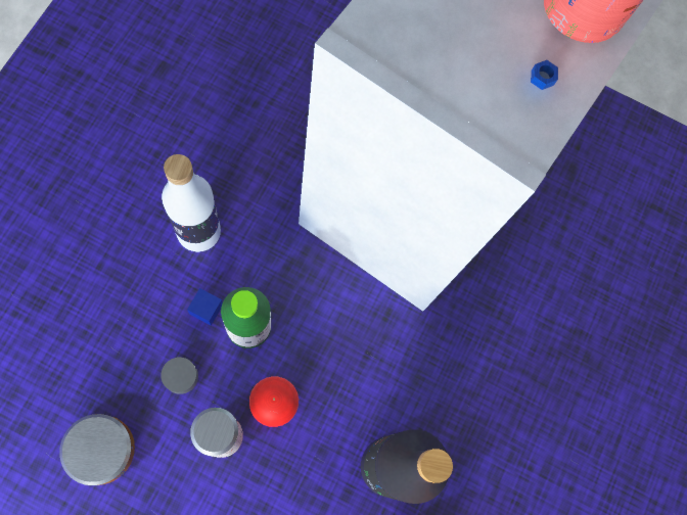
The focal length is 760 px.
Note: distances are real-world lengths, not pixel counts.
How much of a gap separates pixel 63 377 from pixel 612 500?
73.3 centimetres

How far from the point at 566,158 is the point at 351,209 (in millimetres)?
412

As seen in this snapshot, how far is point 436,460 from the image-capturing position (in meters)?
0.70

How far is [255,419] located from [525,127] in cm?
55.8

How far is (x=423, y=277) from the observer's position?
92.7cm

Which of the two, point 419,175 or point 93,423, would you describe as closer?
point 419,175

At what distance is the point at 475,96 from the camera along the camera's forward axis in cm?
61.2

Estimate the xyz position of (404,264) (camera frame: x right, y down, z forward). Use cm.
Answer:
(7.4, 0.8, 93.0)

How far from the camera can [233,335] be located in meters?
0.94

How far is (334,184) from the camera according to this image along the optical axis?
2.786ft

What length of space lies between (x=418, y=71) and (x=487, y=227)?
166 millimetres

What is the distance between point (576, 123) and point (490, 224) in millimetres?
123

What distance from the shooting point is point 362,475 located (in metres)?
0.98

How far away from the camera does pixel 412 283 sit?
973 mm

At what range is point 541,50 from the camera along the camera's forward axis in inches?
24.76

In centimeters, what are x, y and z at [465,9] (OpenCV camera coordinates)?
(10.2, -20.6, 63.3)

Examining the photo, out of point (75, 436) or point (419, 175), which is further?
point (75, 436)

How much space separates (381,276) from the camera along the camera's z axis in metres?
1.03

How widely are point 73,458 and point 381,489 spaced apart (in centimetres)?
37.8

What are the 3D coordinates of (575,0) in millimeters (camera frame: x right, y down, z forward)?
(179, -199, 591)
